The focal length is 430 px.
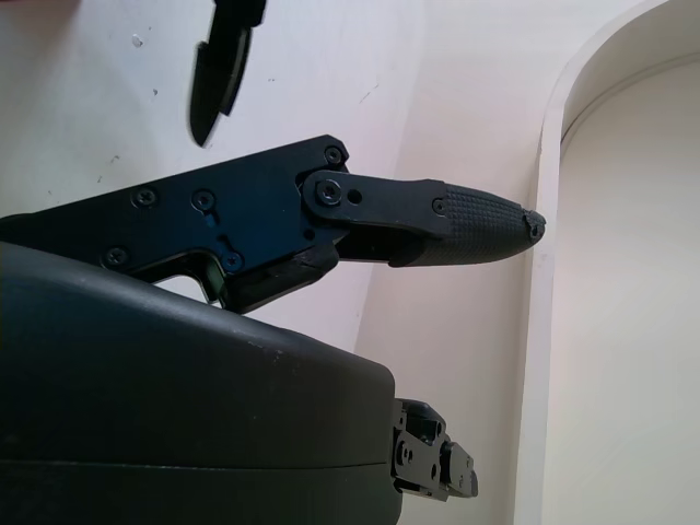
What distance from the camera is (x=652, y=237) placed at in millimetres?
668

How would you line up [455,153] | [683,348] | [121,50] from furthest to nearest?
[455,153] → [683,348] → [121,50]

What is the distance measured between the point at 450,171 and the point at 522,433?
44.7cm

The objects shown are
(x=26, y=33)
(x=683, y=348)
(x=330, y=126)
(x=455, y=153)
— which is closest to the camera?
(x=26, y=33)

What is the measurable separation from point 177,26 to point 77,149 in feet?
0.35

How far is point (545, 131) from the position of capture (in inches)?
25.42

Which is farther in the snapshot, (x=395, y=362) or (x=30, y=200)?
(x=395, y=362)

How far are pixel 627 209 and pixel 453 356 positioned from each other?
0.37 meters

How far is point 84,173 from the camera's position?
0.690 ft

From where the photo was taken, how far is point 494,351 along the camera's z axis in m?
0.65

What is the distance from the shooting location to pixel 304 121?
0.43 m

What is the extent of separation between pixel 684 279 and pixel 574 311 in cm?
16.2

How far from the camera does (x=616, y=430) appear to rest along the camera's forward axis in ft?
1.97

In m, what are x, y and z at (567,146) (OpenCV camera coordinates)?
(0.364, -0.206, 0.748)

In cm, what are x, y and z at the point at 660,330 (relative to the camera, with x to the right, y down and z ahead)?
(44.1, 9.9, 62.4)

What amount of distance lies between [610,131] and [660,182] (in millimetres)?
118

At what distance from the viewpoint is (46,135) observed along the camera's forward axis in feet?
0.63

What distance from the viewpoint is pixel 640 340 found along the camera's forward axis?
2.057ft

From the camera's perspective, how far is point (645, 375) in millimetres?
611

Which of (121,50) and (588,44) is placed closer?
(121,50)

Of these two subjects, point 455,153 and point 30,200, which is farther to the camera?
point 455,153

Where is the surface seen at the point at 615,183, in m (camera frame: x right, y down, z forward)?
(0.425, -0.134, 0.708)

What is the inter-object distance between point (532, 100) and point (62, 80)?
75.5 cm
